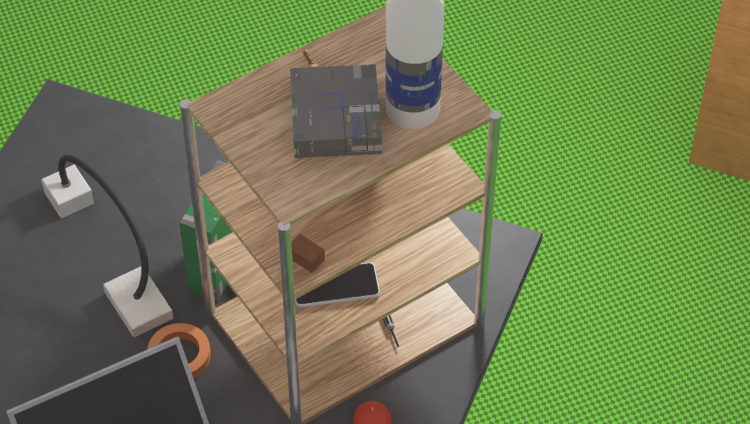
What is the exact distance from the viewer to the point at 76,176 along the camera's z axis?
12.145 ft

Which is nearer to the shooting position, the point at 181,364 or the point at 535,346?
the point at 181,364

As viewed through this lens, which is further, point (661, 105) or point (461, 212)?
point (661, 105)

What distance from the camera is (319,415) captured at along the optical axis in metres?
3.429

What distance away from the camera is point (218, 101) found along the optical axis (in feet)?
10.135

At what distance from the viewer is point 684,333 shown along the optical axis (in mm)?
4561

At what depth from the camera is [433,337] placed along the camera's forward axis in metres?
3.516

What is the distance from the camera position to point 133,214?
370.4 centimetres

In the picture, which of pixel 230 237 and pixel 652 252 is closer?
pixel 230 237

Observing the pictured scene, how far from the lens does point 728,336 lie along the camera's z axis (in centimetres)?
455.5

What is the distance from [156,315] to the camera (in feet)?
11.557

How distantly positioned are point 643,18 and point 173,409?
2.292 m

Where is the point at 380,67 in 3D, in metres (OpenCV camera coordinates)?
(0.009, -0.236, 3.133)

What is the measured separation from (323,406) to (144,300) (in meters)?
0.397

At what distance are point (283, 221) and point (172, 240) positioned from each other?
765mm

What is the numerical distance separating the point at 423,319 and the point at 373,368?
0.464 ft

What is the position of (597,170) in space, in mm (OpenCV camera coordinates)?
(562, -106, 4863)
